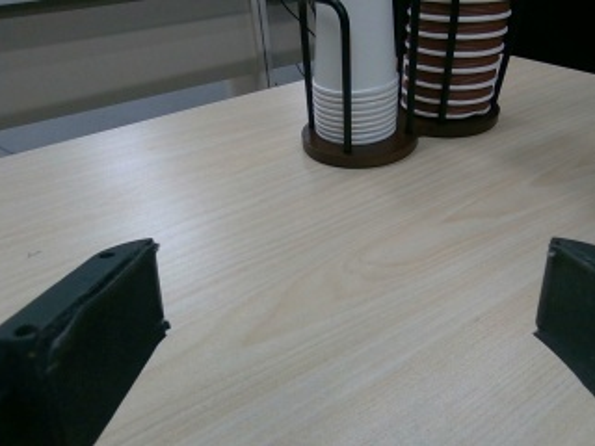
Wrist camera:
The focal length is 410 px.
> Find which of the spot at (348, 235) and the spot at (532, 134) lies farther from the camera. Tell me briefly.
The spot at (532, 134), I'd say.
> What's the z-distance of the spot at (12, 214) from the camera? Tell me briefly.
12.8 inches or so.
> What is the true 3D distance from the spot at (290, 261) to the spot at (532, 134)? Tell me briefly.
That's roughly 10.6 inches.
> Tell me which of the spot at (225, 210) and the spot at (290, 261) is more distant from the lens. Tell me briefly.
The spot at (225, 210) is further.
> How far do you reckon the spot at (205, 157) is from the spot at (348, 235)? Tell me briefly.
I'd say 7.0 inches.
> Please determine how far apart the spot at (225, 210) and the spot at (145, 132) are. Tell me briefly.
About 7.6 inches, straight-line.
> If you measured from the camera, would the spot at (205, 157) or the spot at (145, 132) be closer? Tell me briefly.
The spot at (205, 157).
